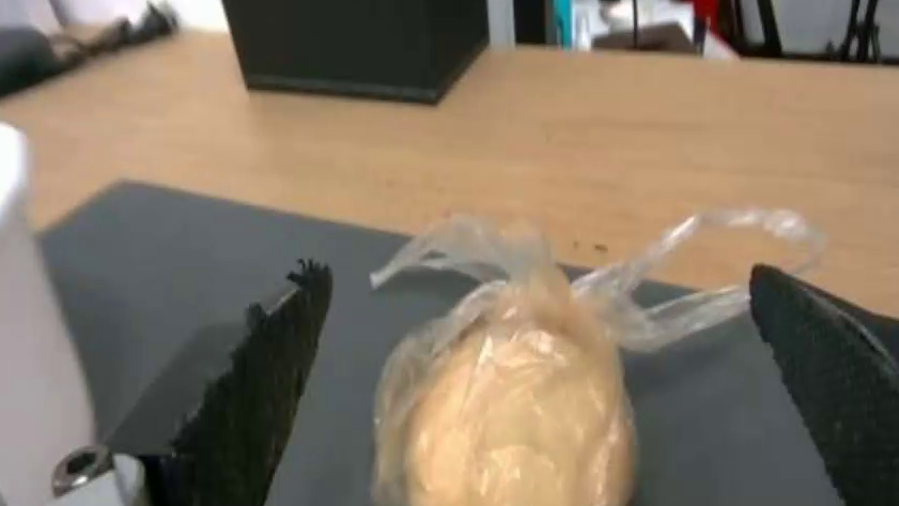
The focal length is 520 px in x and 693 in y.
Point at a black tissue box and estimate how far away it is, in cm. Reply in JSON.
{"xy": [375, 13], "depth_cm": 39.7}
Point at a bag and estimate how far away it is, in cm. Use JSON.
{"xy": [504, 423], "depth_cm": 14.3}
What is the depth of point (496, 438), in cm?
14.2
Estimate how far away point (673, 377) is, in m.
0.209
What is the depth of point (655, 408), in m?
0.200
